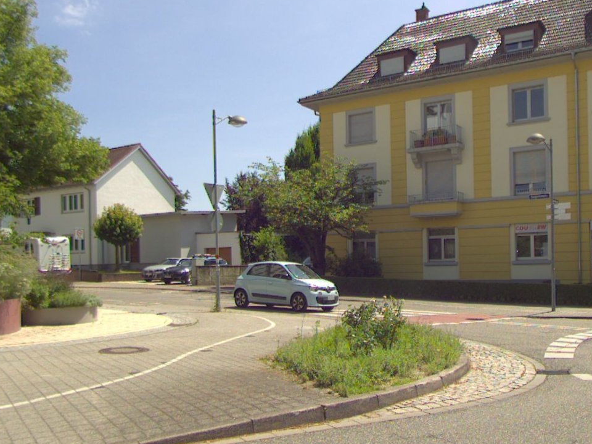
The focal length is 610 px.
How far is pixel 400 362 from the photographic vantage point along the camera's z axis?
7.72m

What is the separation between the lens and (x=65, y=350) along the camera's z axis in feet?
30.2

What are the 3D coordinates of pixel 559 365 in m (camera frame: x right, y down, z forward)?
(4.12, 2.16, 9.15)

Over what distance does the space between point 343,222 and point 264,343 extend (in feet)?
60.8

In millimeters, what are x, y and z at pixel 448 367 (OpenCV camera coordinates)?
(2084, 1917, 8094)

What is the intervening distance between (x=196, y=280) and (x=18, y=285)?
20.6 metres

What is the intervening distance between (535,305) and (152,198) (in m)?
36.9

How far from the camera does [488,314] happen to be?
1746 cm

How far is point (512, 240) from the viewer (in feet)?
113

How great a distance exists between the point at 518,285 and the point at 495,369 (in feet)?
51.1

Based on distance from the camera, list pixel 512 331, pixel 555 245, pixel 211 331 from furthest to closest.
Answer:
pixel 555 245
pixel 512 331
pixel 211 331

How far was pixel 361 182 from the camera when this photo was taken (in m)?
34.3

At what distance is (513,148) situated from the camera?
2958cm

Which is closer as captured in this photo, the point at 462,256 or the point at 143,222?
the point at 462,256

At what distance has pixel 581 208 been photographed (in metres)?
27.5

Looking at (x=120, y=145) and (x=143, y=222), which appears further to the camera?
(x=120, y=145)

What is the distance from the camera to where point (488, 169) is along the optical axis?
30.0 m

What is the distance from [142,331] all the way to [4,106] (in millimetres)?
19176

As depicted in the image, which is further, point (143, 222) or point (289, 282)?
point (143, 222)

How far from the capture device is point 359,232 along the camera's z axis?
3478cm

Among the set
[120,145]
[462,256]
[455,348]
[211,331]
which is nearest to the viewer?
[455,348]

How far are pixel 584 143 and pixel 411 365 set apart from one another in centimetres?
2357

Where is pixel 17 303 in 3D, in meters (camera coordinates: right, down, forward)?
(-5.82, 1.65, 13.00)
